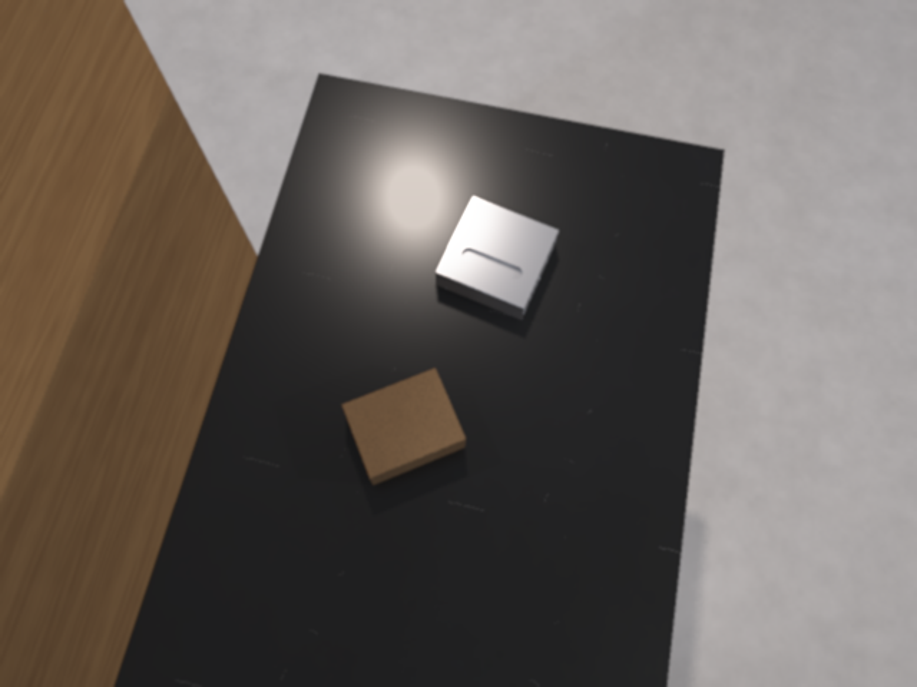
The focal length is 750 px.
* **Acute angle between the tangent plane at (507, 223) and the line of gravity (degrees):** 90°
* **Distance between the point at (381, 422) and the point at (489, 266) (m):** 0.213 m
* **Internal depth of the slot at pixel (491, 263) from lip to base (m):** 0.005 m
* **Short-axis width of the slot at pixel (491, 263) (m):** 0.016 m
